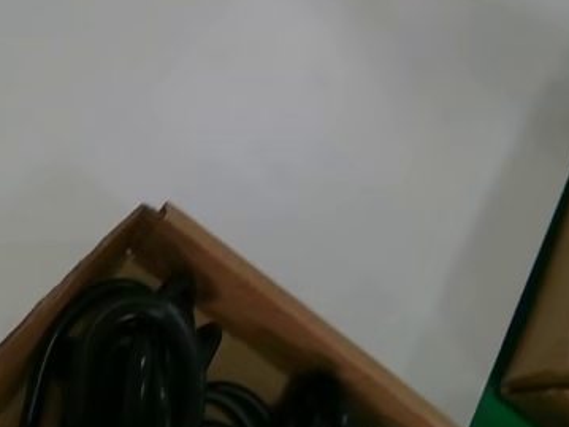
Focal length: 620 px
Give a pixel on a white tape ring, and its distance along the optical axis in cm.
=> Not in view.
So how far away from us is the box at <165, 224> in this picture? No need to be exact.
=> 24 cm.
